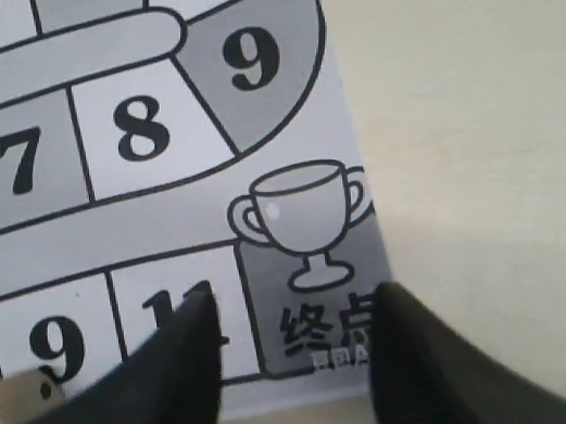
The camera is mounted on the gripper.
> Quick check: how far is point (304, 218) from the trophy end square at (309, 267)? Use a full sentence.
Going straight from point (304, 218) to the trophy end square at (309, 267) covers 16mm.
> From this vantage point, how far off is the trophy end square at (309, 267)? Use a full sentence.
The trophy end square at (309, 267) appears at a camera distance of 179mm.
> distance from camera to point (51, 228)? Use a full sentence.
The camera sees point (51, 228) at a depth of 191mm.
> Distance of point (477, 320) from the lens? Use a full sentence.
Point (477, 320) lies at roughly 172mm from the camera.
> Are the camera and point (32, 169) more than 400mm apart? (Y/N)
N
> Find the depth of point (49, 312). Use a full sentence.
The distance between the camera and point (49, 312) comes out to 189mm.
